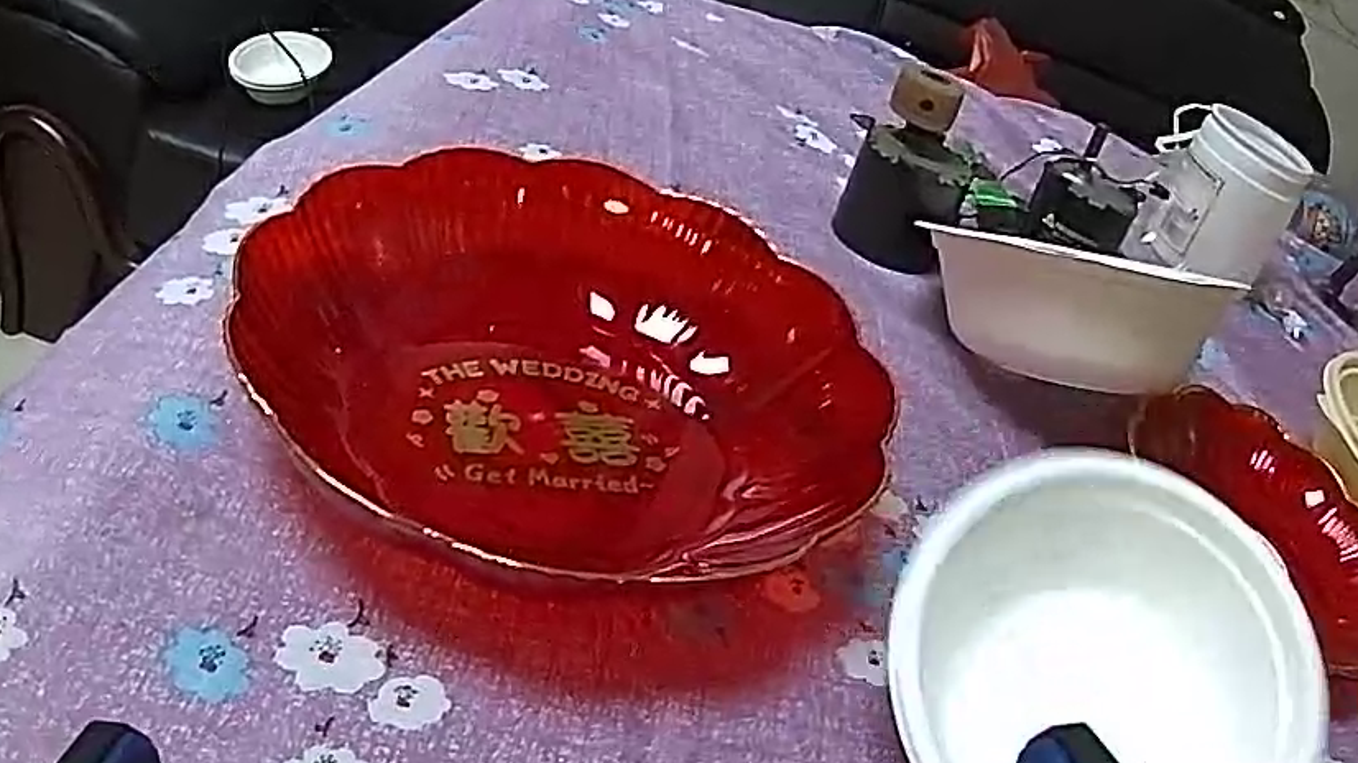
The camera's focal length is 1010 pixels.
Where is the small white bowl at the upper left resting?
It is on a black, shiny seat beyond the edge of the table.
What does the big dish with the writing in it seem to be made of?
Translucent plastic, it seems
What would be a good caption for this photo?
A scalloped red wedding dish sits among white bowls and assorted items on a floral tablecloth.
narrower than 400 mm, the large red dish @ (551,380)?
Yes
